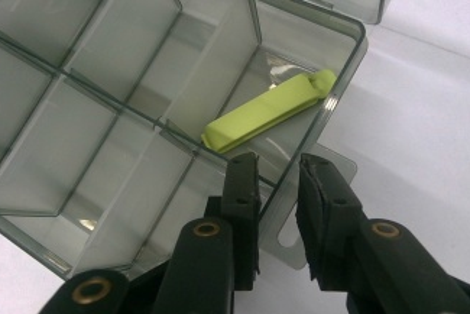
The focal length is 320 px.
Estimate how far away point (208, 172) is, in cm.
14.9
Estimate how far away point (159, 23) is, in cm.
15.8
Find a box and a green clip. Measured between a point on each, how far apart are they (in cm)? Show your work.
Box: pixel (55, 109), depth ~ 12.8 cm
Green clip: pixel (269, 109), depth ~ 13.8 cm
Gap across the image ~ 8.8 cm
Depth gap = 13.8 - 12.8 = 1.0 cm
Straight-line distance = sqrt(gap across the image**2 + depth gap**2) = sqrt(8.8**2 + 1.0**2) = 8.9 cm
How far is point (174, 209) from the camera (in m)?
0.149
